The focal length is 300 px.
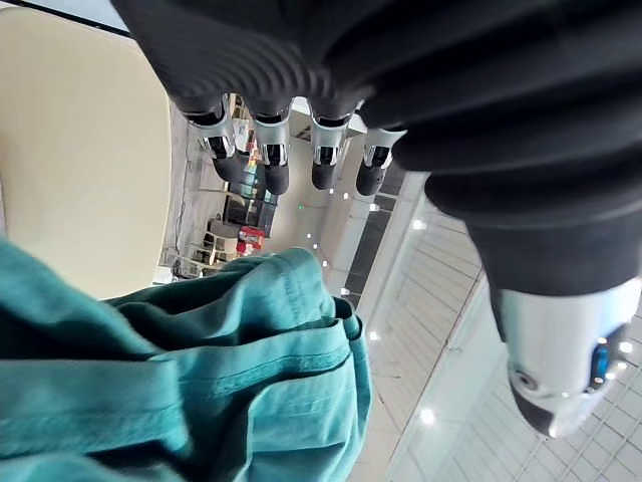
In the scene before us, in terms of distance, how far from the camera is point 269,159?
0.589ft

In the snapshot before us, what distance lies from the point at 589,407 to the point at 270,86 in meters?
0.109

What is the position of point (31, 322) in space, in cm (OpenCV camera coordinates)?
(-8.2, 2.0, 8.3)

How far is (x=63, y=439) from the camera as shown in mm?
77

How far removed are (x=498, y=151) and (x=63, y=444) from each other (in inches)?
4.64

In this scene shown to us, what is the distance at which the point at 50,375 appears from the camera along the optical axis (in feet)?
0.259

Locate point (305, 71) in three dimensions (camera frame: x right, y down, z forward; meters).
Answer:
(-0.005, -0.039, 0.066)

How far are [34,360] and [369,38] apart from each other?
0.110 meters

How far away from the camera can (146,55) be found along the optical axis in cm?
7.3

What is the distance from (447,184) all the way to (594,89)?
2.6 centimetres

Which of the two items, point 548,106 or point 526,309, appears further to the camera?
point 526,309

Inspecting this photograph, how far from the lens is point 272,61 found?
2.53 inches

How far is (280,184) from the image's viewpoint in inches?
7.73

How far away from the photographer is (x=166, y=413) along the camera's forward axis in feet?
0.303

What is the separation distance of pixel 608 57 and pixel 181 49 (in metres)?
0.075

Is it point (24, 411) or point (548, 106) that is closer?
point (548, 106)

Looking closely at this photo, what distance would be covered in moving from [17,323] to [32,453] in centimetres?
3.4

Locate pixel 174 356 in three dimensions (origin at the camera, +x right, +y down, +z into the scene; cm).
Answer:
(-5.1, 3.5, 10.0)

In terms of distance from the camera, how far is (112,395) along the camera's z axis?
0.086 meters

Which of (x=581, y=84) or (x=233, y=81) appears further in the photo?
(x=233, y=81)

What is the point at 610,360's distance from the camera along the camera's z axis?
2.50 inches
